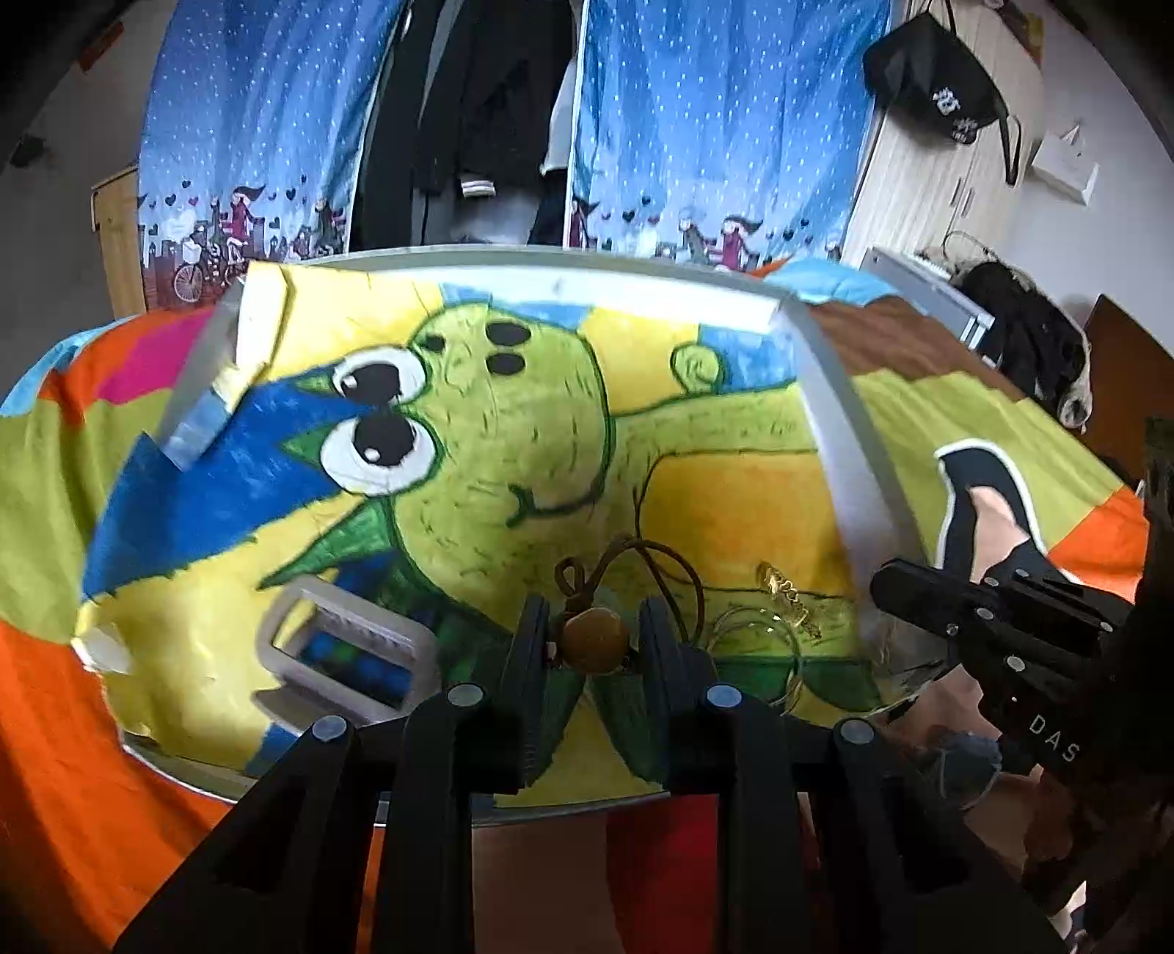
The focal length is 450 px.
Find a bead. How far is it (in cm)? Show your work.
Position in the image: (593, 640)
Opposite edges: (558, 641), (629, 641)
Span in pixels = 629 - 558 = 71 px
True span: about 1.7 cm
Distance from the camera = focal length * true span / span in pixels = 450 * 1.7 / 71 = 10.8 cm
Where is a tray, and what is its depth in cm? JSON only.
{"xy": [829, 411], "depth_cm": 23.5}
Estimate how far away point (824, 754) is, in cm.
6.6
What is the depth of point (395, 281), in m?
0.21
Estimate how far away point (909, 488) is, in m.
0.24
